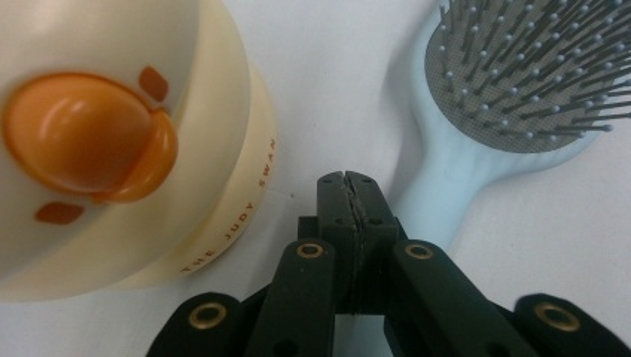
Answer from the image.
Determine whether pixel (176, 125) or pixel (496, 286) is closer to the camera.
pixel (176, 125)
Is pixel (204, 43) nearer to the camera than the brush handle at (438, 194), or the other way round?
pixel (204, 43)
If I'm looking through this camera, how far away is pixel (136, 258) in mm?
around 74 mm
From this vantage point, how far off is pixel (435, 323) in mm?
around 51 mm
In this picture, how far from the camera is pixel (290, 216) in mm?
around 128 mm
